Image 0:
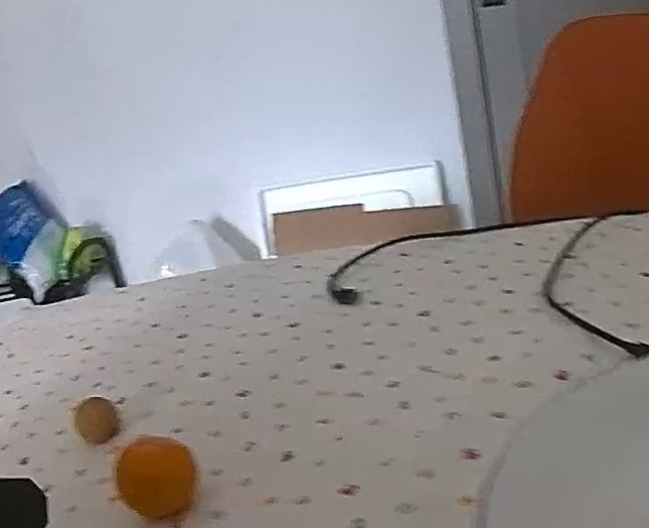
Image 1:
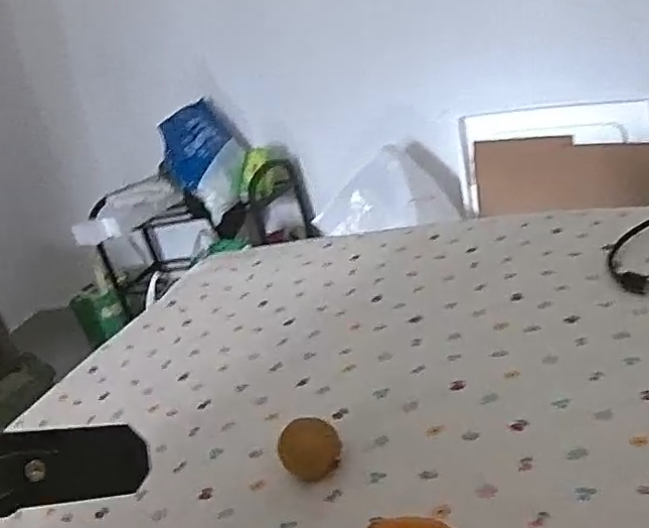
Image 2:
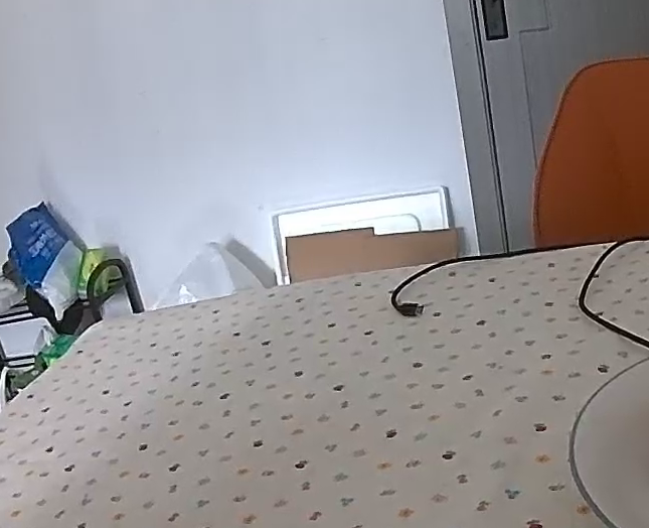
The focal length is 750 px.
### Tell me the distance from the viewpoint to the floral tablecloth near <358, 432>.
The distance from the camera to the floral tablecloth near <358, 432> comes out to 1.4 ft.

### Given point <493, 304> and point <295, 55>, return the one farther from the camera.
Measured from the camera, the farther of point <493, 304> and point <295, 55> is point <295, 55>.

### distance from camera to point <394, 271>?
Point <394, 271> appears at a camera distance of 2.3 ft.

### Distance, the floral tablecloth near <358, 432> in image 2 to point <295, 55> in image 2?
The actual distance between the floral tablecloth near <358, 432> in image 2 and point <295, 55> in image 2 is close to 5.0 ft.

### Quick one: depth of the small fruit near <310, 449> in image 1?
In camera coordinates, the small fruit near <310, 449> in image 1 has a depth of 1.0 ft.

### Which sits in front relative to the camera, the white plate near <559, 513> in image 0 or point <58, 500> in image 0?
The nearer to the camera, of the white plate near <559, 513> in image 0 and point <58, 500> in image 0, is the white plate near <559, 513> in image 0.

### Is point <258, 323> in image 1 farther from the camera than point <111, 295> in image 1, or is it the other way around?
Of point <258, 323> in image 1 and point <111, 295> in image 1, the one farther from the camera is point <111, 295> in image 1.

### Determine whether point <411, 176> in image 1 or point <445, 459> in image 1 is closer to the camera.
For point <411, 176> in image 1 versus point <445, 459> in image 1, closer to the camera is point <445, 459> in image 1.

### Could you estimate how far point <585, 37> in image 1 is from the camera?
The depth of point <585, 37> in image 1 is 4.9 ft.

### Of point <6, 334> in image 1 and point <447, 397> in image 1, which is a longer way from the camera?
Looking at point <6, 334> in image 1 and point <447, 397> in image 1, the one further back is point <6, 334> in image 1.

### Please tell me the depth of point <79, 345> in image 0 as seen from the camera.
The picture puts point <79, 345> in image 0 at a depth of 1.8 ft.

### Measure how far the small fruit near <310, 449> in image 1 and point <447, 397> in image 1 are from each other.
The actual distance between the small fruit near <310, 449> in image 1 and point <447, 397> in image 1 is close to 0.2 ft.

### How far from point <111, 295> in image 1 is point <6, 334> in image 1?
Point <6, 334> in image 1 and point <111, 295> in image 1 sit about 2.5 ft from each other.

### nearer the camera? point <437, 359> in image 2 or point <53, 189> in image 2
Of point <437, 359> in image 2 and point <53, 189> in image 2, the one in front from the camera's view is point <437, 359> in image 2.

